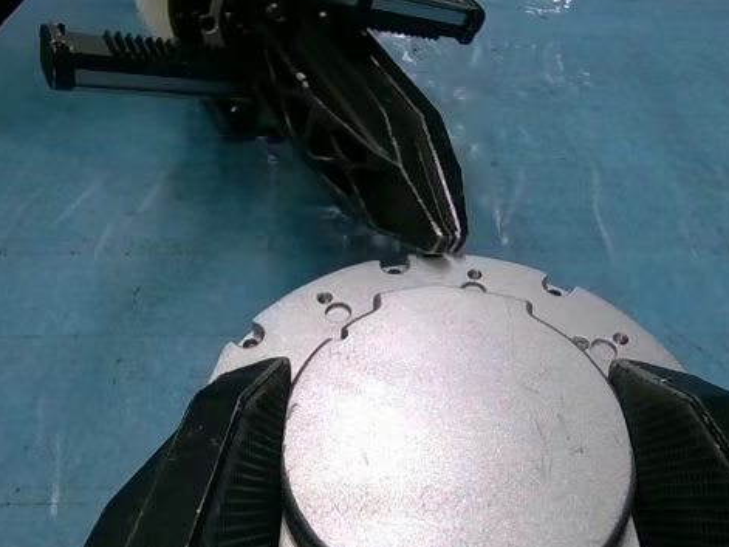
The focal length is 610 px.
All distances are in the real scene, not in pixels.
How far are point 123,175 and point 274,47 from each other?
0.10 m

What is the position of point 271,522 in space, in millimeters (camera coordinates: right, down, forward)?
(-12, 33, 79)

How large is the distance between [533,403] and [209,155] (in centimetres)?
17.4

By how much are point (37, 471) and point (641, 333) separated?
0.14 m

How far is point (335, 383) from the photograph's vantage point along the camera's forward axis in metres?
0.09

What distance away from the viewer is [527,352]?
9.8 cm

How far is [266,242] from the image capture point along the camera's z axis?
7.88 inches

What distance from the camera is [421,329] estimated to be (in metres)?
0.10

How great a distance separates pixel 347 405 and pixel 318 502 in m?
0.02

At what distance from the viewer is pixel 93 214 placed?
0.21 m

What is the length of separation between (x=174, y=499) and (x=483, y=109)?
0.750ft

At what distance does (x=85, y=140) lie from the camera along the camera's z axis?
23.8 centimetres

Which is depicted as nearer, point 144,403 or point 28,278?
point 144,403

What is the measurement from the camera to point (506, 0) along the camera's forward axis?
33.4 cm

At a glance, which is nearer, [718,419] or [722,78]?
[718,419]

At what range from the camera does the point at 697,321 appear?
182mm

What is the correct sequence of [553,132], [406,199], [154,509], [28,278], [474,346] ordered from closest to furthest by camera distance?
[154,509] < [474,346] < [406,199] < [28,278] < [553,132]

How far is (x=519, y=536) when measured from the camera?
7.5cm

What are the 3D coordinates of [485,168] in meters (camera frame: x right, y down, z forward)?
(0.046, -0.040, 0.233)

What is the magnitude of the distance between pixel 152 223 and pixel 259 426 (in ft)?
0.47

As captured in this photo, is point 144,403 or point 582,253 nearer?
point 144,403

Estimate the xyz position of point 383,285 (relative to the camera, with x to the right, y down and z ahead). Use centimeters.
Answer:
(0.4, 0.3, 12.0)

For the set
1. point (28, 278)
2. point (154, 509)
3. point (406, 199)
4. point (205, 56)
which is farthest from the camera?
point (28, 278)
